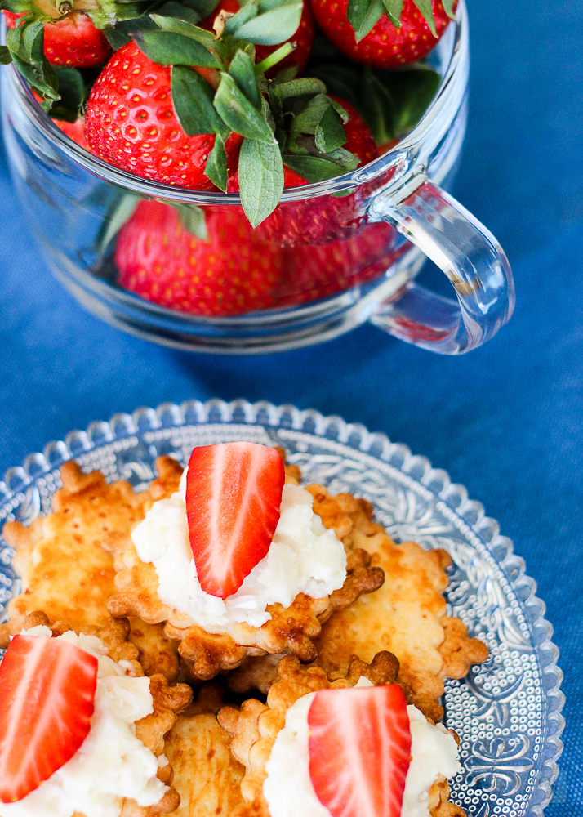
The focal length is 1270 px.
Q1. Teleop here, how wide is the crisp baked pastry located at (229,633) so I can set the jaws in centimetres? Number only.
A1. 5.7

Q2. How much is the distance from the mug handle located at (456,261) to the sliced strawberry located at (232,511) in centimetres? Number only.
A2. 7.4

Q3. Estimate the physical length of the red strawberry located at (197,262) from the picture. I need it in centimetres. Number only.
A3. 4.1

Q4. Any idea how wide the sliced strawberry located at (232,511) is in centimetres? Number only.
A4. 2.0

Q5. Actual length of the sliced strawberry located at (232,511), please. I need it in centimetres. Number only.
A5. 3.4

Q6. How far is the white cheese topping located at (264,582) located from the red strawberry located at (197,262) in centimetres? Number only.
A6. 8.3

